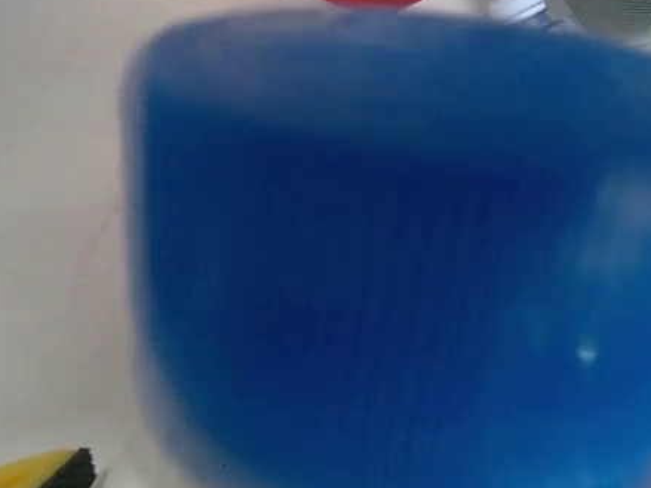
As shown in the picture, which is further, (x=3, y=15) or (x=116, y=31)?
(x=116, y=31)

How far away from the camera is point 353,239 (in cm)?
7.0

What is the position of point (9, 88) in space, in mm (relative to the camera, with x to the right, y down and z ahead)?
(-116, -57, 211)

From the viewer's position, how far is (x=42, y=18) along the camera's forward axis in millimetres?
220

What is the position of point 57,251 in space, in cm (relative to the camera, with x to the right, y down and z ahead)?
(-10.2, 0.3, 21.6)

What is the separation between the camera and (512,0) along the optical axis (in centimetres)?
36.1

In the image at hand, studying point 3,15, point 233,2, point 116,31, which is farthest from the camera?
point 233,2

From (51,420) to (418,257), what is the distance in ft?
0.628

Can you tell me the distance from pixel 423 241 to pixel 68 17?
212mm

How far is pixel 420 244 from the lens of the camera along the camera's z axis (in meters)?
0.069

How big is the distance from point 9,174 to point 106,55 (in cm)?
6.3

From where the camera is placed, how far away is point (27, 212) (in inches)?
8.31

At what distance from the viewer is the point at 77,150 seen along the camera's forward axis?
0.225 meters

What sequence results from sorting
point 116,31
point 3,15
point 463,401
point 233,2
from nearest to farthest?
point 463,401 < point 3,15 < point 116,31 < point 233,2

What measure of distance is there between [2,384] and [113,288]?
0.053m

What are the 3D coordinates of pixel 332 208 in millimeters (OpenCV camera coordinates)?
(1, -4, 71)

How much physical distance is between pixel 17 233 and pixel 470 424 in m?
0.192

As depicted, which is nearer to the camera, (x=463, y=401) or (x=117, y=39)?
(x=463, y=401)

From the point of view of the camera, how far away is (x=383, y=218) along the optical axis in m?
0.070

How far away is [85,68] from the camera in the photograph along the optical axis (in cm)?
22.9

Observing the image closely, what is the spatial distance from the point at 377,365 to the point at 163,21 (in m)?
0.226

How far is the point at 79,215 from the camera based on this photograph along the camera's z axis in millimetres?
223
